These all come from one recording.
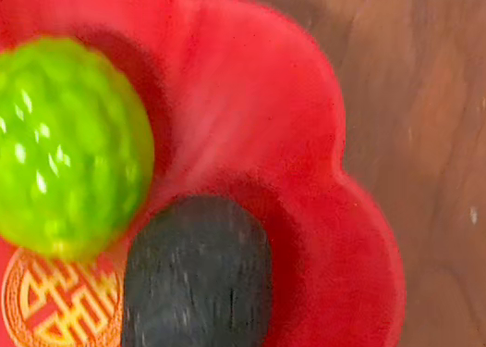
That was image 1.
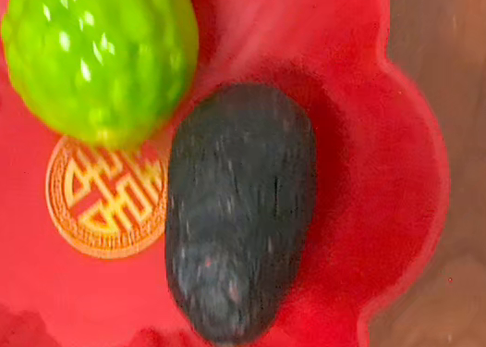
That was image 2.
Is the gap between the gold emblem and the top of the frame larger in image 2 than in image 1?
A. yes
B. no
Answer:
B
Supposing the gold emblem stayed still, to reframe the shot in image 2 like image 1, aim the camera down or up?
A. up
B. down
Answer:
A
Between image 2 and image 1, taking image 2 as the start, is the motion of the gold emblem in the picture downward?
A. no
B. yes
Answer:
B
